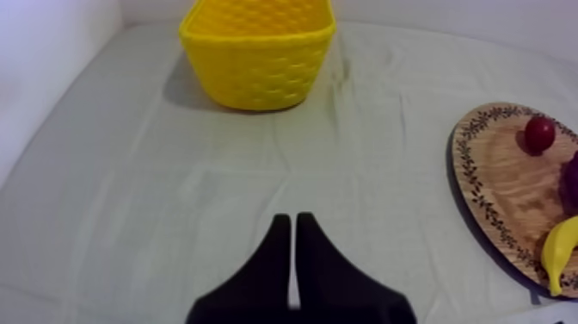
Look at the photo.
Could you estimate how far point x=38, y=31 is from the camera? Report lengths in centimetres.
38.2 centimetres.
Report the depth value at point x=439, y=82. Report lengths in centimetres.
49.7 centimetres.
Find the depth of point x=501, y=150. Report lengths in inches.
15.3 inches.
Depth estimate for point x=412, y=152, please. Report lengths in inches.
15.4 inches.
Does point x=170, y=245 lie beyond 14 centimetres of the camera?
Yep.
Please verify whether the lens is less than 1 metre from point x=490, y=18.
Yep.
